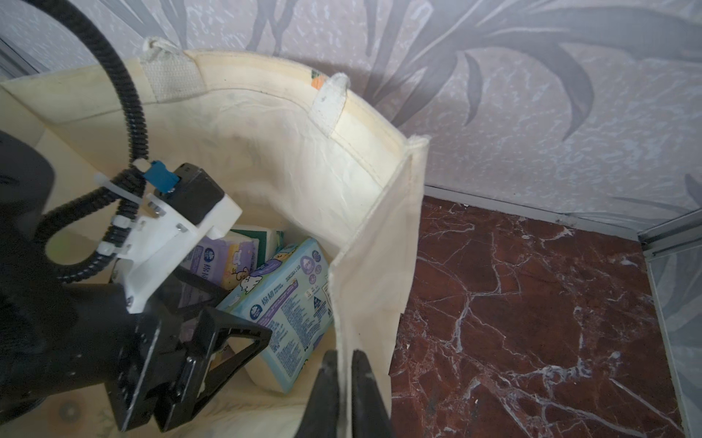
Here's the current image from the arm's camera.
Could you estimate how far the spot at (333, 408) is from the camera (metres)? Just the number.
0.067

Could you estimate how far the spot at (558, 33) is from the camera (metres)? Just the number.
0.242

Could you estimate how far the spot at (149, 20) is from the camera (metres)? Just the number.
0.346

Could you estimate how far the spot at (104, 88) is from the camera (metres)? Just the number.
0.175

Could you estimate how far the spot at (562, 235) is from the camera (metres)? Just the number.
0.412

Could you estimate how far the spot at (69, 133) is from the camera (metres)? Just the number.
0.181

